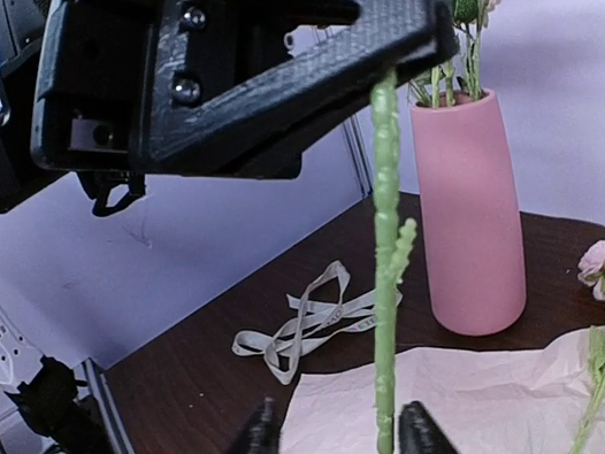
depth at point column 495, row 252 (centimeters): 36.2
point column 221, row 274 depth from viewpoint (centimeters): 77.6
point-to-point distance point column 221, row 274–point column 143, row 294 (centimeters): 16.6
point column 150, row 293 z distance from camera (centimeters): 69.4
